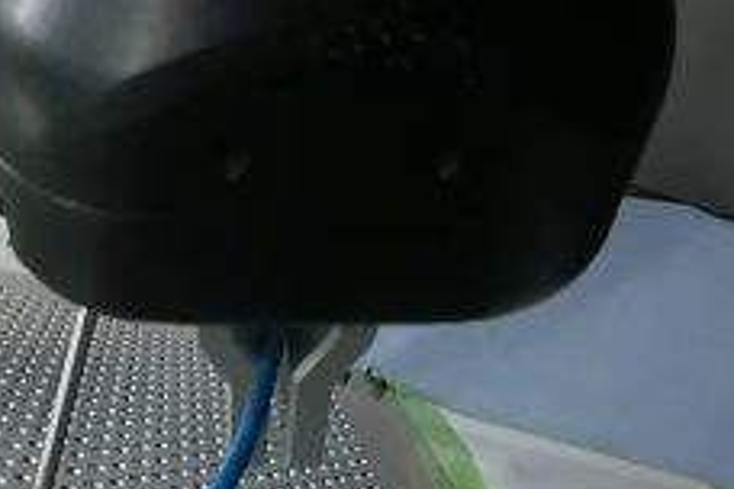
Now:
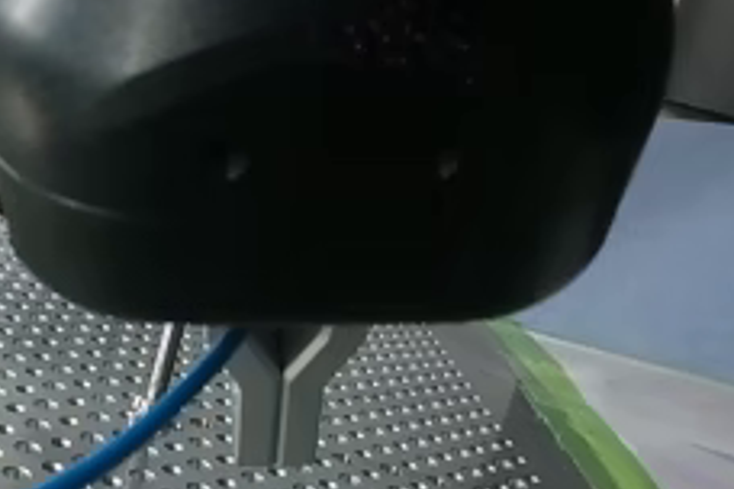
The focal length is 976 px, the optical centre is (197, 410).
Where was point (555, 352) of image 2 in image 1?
[464, 434]
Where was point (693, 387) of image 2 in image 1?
[601, 470]
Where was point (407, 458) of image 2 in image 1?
out of view
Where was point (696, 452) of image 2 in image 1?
out of view
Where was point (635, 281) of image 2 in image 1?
[556, 356]
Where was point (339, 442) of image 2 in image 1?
out of view
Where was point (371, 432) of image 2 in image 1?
out of view
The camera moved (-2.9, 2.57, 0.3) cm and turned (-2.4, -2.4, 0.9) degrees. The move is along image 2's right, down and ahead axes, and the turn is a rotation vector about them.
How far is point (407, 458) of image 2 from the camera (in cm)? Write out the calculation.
In image 1: out of view, so can't triangulate
Estimated depth ≈ 41.4 cm
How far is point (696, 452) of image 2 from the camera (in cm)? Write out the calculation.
In image 1: out of view, so can't triangulate
Estimated depth ≈ 56.2 cm
